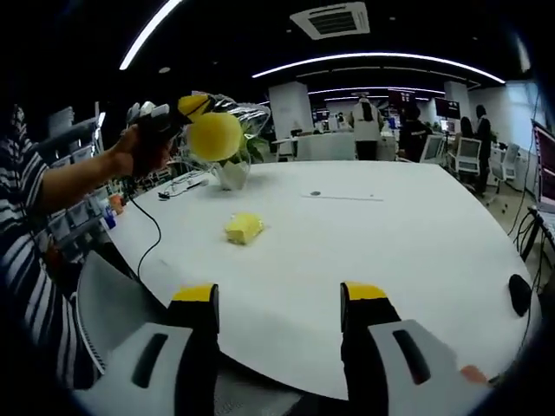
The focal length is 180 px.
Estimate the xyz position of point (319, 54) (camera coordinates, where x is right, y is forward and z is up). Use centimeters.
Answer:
(86.6, 286.3, 325.3)

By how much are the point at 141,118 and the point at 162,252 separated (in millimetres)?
397

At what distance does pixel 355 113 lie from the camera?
2.207m

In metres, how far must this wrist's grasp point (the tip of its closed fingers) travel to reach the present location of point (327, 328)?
0.157

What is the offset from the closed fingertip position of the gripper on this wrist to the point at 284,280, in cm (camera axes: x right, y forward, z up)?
(-0.3, 19.1, -8.4)

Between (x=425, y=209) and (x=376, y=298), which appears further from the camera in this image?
(x=425, y=209)

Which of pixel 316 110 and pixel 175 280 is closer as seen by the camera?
pixel 175 280

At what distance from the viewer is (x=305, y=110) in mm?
4696

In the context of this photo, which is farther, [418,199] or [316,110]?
[316,110]

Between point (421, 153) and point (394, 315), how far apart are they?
2.024 meters

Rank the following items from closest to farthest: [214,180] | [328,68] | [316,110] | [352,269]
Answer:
[352,269] → [214,180] → [328,68] → [316,110]

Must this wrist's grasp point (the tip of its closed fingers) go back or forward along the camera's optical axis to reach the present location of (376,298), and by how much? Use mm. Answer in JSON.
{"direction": "back", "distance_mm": 48}

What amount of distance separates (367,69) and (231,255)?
5.220m

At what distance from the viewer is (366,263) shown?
0.313 metres

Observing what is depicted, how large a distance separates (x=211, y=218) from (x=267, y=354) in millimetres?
513

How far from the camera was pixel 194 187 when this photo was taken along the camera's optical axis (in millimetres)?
1094

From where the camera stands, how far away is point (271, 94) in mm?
4678

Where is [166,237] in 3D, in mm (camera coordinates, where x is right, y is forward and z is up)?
(-391, 539, -113)

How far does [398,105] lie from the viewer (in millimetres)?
2204

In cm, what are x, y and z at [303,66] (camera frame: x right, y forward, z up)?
(62.0, 373.2, 362.7)

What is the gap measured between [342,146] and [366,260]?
39.66 inches

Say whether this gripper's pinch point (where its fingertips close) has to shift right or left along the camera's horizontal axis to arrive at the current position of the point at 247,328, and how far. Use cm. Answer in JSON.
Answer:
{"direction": "left", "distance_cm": 6.0}

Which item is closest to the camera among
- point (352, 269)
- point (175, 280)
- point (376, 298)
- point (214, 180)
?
point (376, 298)

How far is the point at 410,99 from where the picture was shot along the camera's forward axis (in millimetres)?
2051

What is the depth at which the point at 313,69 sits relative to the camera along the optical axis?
3743 mm

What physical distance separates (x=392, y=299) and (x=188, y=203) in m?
0.899

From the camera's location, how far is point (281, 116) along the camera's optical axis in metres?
4.844
